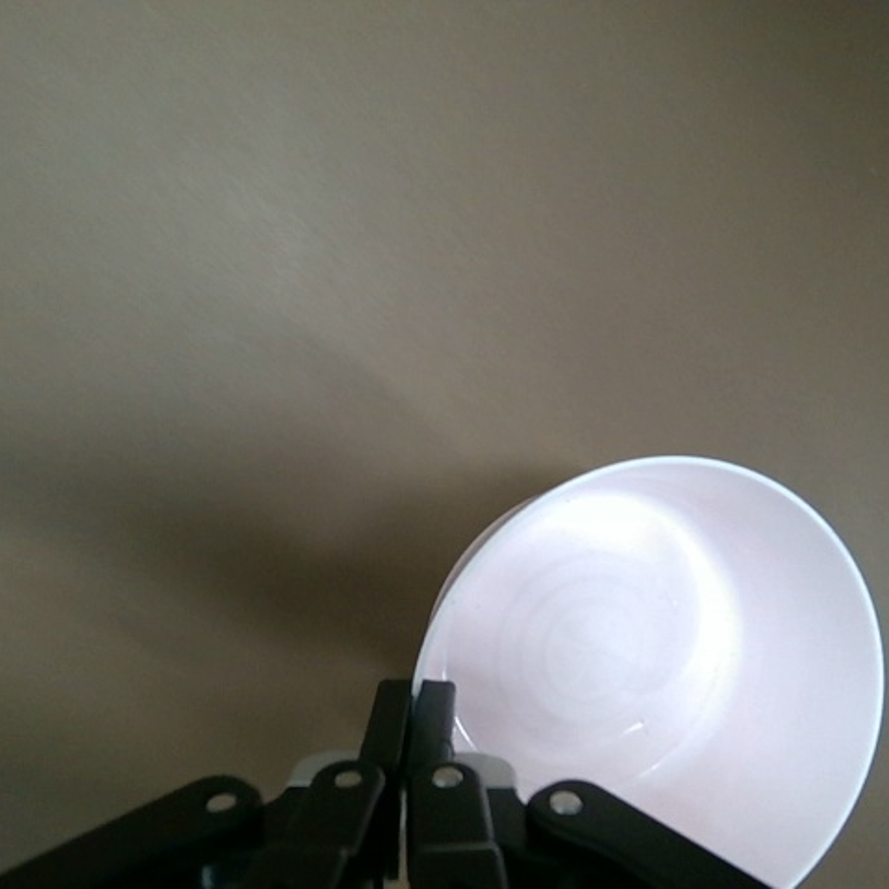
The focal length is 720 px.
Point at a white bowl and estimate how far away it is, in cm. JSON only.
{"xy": [652, 634], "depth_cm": 22.1}
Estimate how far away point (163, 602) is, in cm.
25.0
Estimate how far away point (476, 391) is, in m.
0.264
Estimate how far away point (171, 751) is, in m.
0.257
